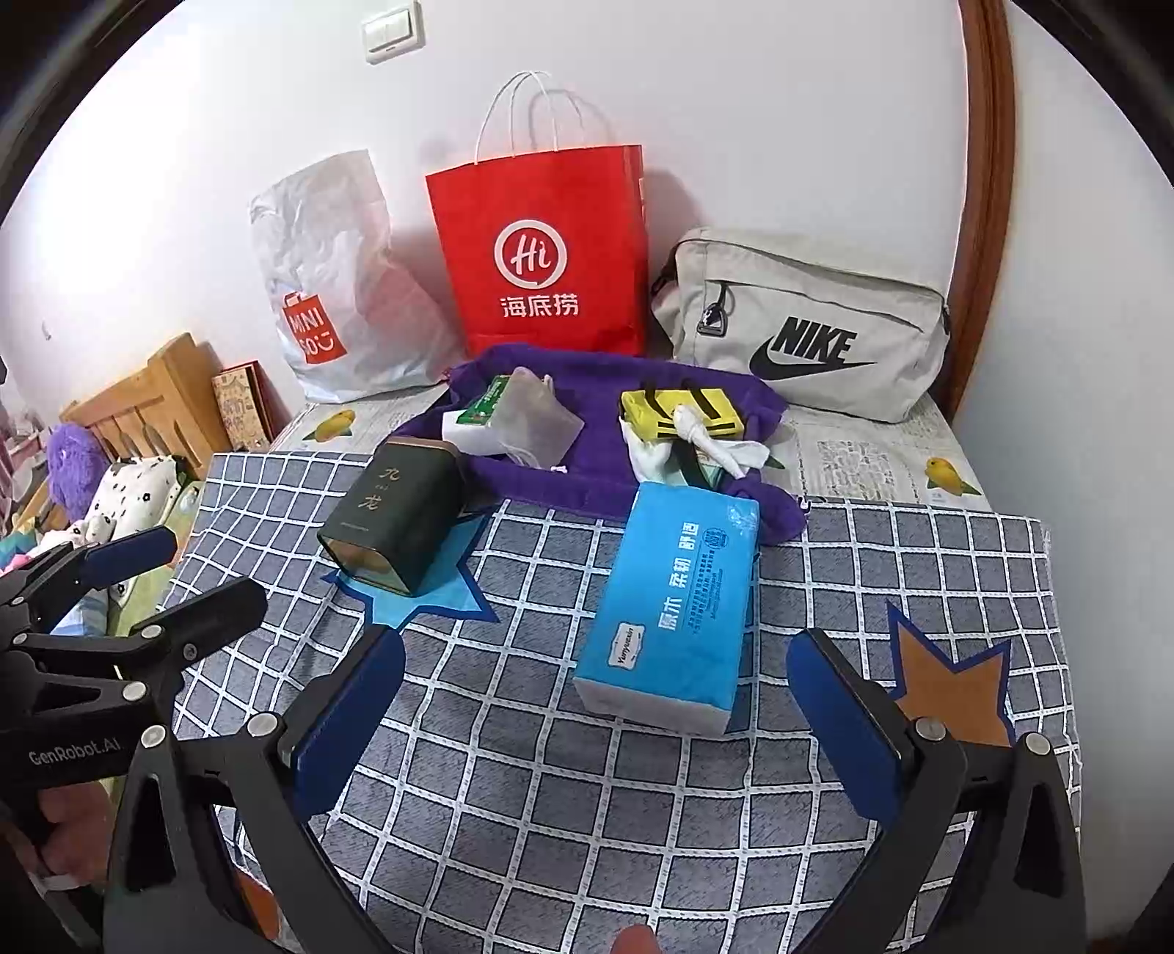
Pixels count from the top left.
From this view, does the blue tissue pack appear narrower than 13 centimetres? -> Yes
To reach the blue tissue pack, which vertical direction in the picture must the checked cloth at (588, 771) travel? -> Up
